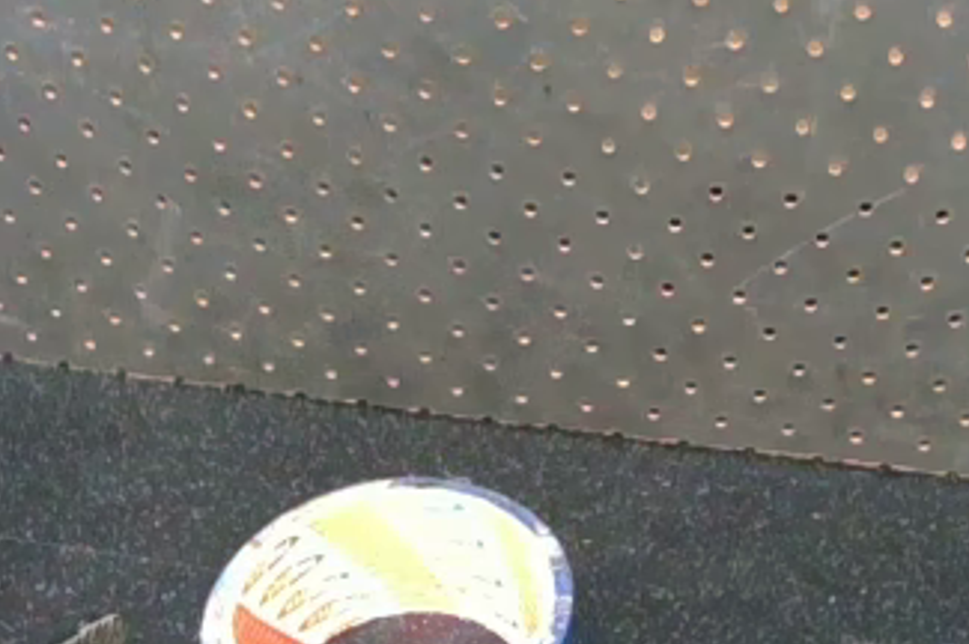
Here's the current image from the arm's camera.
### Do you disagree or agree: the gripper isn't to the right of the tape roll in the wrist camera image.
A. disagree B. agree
A

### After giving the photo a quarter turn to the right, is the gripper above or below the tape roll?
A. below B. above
A

